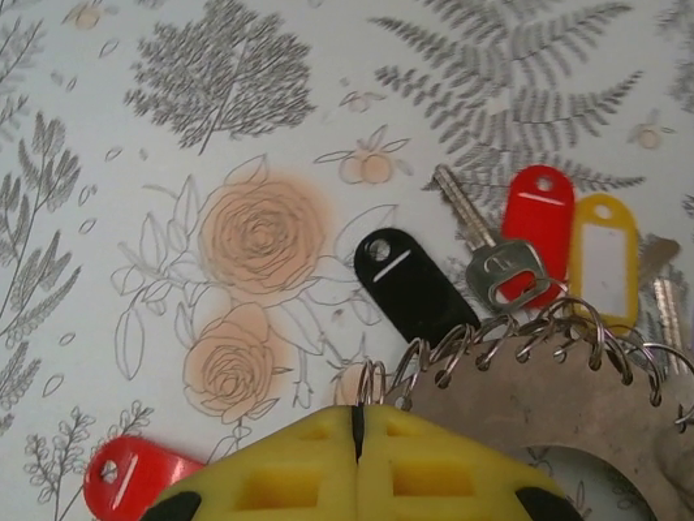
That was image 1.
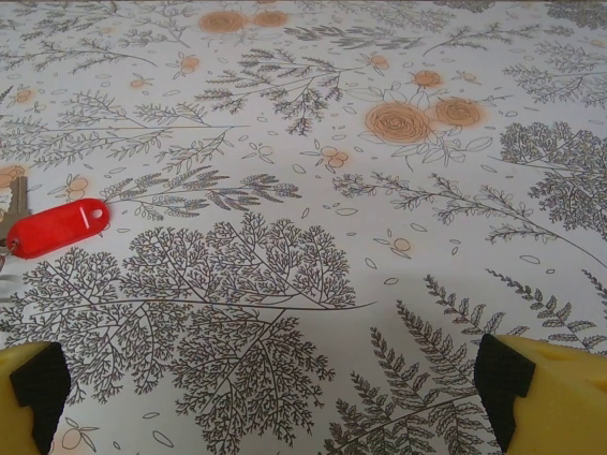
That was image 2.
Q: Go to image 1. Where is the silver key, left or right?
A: Right.
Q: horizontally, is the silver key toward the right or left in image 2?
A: Left.
